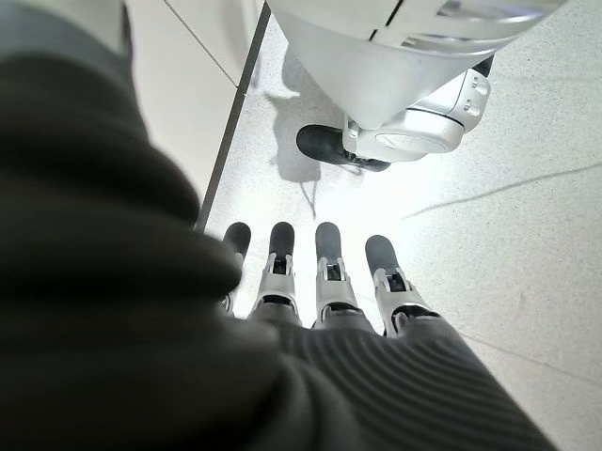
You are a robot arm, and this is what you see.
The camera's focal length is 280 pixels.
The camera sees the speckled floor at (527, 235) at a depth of 47 cm.
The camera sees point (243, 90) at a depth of 53 cm.
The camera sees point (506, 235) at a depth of 48 cm.
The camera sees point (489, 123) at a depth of 48 cm.
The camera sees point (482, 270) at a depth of 49 cm.
